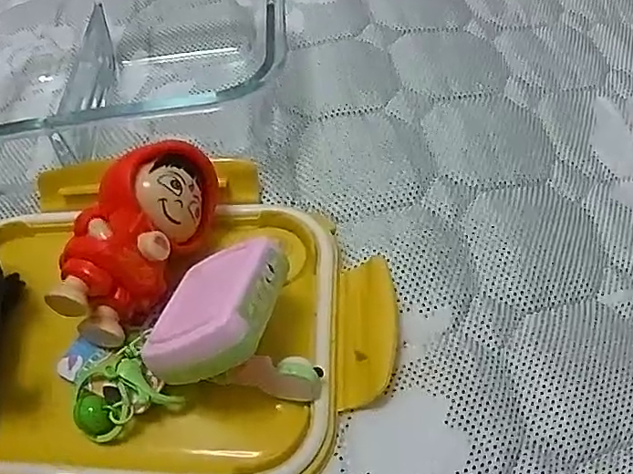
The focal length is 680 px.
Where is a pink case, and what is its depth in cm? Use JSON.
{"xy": [206, 333], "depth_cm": 22.0}
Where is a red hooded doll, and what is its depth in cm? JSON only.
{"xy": [156, 193], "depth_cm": 26.0}
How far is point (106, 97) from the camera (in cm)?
37.3
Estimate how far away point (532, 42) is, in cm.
38.2
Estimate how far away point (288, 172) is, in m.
0.33
